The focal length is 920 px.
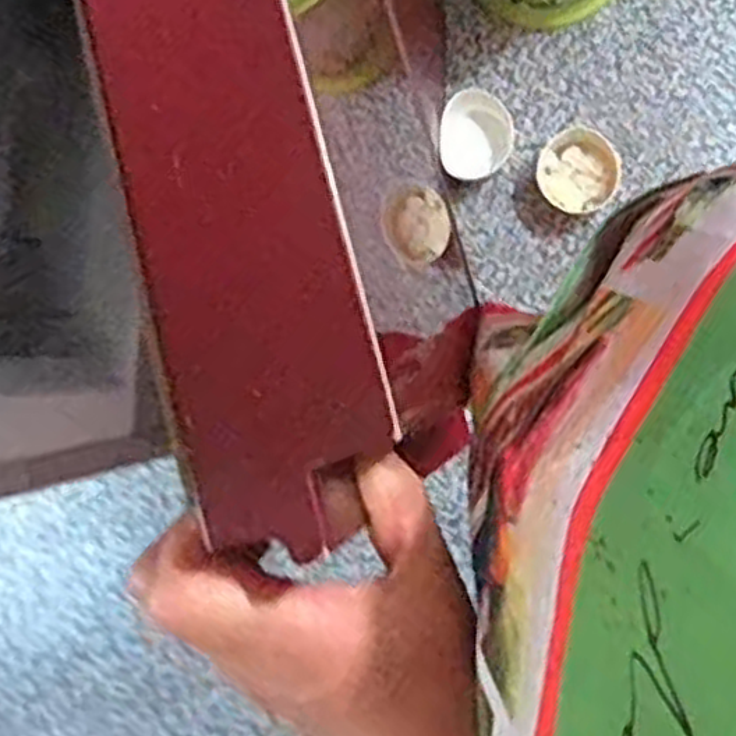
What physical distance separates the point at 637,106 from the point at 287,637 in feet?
3.93

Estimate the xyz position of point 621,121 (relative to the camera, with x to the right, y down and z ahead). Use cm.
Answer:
(39.2, -37.9, 135.3)

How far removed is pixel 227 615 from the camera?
0.34 metres

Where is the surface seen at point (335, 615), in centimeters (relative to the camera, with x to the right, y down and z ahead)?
(-0.6, 7.9, 34.2)

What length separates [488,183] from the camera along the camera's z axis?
1381 mm

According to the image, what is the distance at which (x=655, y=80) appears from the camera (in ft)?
4.36

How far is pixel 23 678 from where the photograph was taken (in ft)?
5.30

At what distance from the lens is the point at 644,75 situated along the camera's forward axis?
133.3 centimetres

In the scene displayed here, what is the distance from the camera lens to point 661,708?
0.646ft

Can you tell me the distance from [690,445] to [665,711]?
0.173 ft

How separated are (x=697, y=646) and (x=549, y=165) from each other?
1226mm

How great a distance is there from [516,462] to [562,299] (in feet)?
0.38

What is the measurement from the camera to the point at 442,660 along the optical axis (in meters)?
0.34

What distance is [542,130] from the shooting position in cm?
137.9

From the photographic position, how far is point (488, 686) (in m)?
0.30

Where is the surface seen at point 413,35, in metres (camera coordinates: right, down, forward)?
(0.066, -0.502, 1.347)

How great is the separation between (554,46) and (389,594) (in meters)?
1.20
